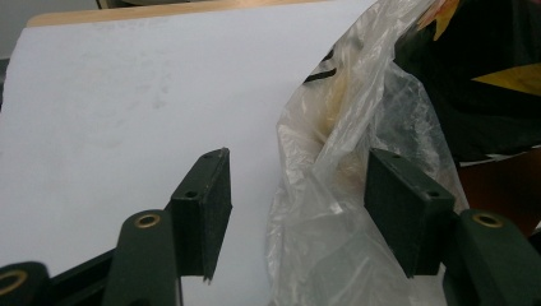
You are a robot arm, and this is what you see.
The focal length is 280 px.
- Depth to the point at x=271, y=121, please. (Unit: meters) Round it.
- 0.25 meters
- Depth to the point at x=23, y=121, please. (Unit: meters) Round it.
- 0.22 meters
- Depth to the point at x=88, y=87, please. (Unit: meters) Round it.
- 0.26 meters
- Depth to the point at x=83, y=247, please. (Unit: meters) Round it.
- 0.16 meters
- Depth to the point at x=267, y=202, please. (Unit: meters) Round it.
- 0.19 meters
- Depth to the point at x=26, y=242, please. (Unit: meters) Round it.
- 0.16 meters
